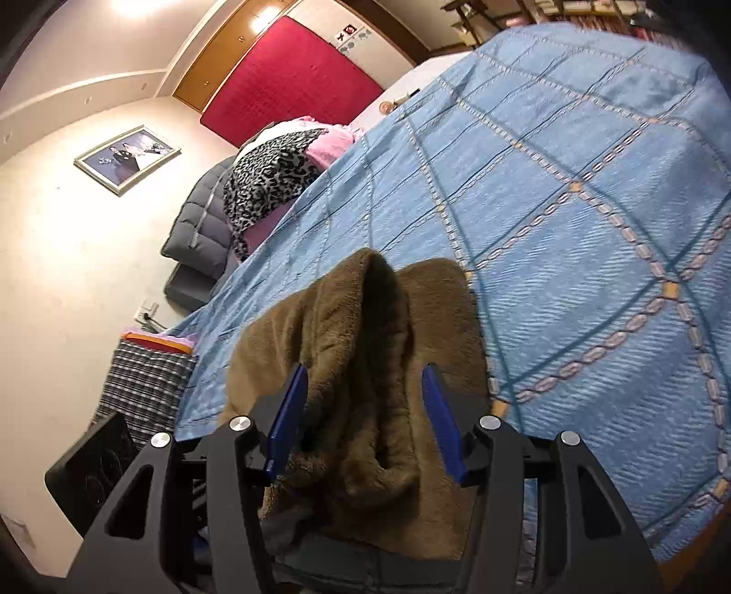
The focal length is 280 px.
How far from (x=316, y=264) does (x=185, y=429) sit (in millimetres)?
623

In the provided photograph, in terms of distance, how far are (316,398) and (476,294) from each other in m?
0.149

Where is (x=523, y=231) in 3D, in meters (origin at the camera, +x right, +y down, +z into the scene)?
(0.138, -0.059, 0.208)

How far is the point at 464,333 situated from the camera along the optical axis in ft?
0.577

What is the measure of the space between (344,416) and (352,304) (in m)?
0.068

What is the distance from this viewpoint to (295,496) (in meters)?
0.121

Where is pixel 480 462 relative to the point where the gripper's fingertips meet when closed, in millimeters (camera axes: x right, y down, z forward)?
(31, 8, -66)

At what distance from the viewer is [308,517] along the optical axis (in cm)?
11.7

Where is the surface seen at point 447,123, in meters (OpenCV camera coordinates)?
(0.155, -0.323, 0.424)

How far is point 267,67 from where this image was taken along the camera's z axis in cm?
234.3

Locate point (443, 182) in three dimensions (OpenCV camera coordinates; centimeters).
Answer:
(11.0, -16.0, 34.8)

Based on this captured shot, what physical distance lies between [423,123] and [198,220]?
5.277ft

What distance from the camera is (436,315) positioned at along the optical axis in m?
0.186

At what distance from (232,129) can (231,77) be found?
0.741 m

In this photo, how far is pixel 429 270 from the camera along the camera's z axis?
0.206 m

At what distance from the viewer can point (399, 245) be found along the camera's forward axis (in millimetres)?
354

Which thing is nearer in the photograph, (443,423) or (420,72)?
(443,423)

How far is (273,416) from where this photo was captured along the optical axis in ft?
0.271

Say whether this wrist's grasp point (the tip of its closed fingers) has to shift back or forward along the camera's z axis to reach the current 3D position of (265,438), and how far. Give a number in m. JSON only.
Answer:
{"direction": "back", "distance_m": 0.055}

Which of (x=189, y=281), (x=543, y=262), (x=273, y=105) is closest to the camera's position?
(x=543, y=262)

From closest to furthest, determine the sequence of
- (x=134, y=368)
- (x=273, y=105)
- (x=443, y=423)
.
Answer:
(x=443, y=423) < (x=134, y=368) < (x=273, y=105)

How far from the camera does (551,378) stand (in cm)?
13.2

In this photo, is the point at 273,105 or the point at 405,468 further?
the point at 273,105

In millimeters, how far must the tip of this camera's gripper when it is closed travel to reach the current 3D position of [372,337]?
57

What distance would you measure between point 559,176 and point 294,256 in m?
0.566

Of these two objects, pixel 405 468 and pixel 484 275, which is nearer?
pixel 405 468

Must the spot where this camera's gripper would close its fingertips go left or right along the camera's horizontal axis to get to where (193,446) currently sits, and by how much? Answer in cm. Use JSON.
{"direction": "left", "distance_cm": 5.4}
